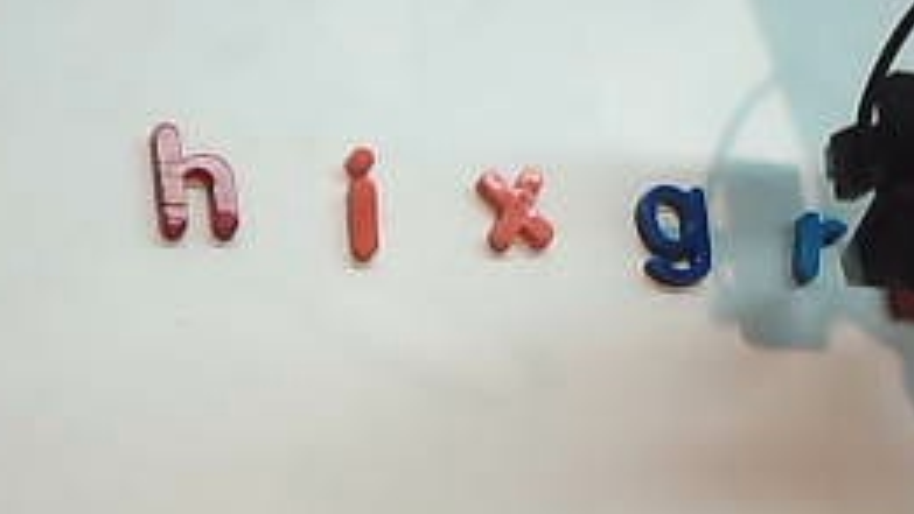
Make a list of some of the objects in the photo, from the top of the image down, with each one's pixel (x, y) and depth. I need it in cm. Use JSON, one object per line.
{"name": "red plastic letter", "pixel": [176, 173], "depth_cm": 42.9}
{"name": "red letter i", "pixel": [362, 215], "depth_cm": 44.8}
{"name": "red letter x", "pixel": [516, 218], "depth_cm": 46.7}
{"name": "dark blue plastic letter", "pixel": [674, 229], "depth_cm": 49.5}

